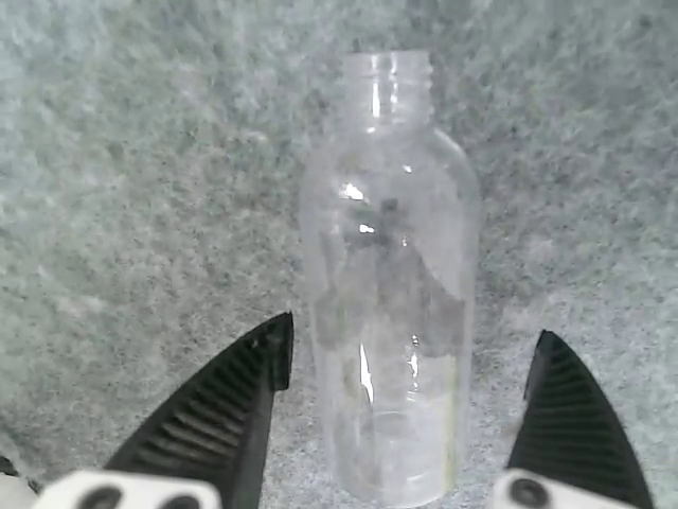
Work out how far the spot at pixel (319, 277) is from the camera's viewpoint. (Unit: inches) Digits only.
5.2
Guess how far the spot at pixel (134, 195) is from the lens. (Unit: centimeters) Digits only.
13.6
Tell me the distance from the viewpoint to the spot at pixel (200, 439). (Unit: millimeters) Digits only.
89
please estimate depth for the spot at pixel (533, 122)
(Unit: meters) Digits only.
0.125
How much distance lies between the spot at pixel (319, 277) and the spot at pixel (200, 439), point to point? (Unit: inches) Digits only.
2.2
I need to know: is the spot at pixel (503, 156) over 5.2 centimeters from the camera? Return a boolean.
true
